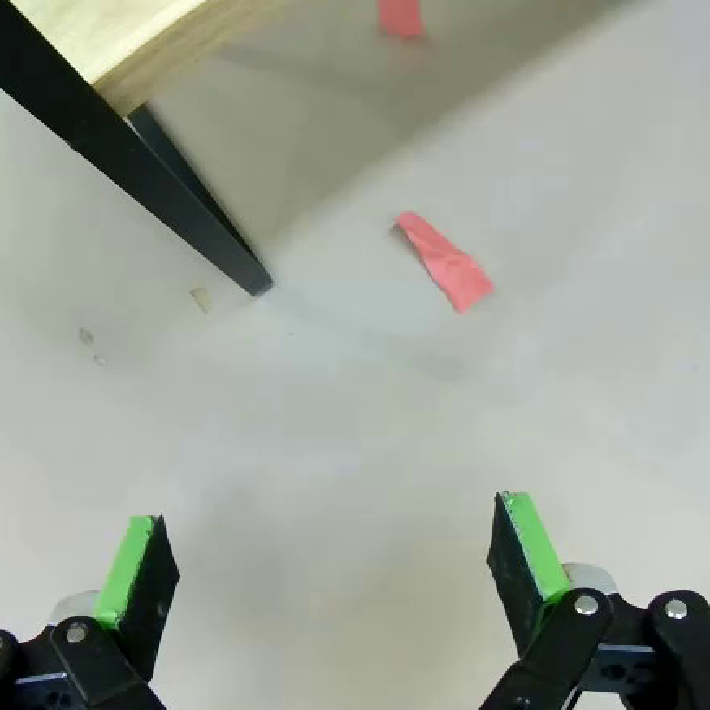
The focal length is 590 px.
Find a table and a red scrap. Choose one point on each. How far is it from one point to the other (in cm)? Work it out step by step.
Table: at (249, 432), depth ~ 24.7 cm
Red scrap: at (442, 257), depth ~ 24.1 cm
Difference in the image plane ~ 11.0 cm
Depth difference = 24.7 - 24.1 = 0.6 cm
Total distance = sqrt(difference in the image plane**2 + depth difference**2) = sqrt(11.0**2 + 0.6**2) = 11.0 cm
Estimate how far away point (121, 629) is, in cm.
9.8
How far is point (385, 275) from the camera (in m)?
0.245
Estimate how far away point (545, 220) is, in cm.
23.5
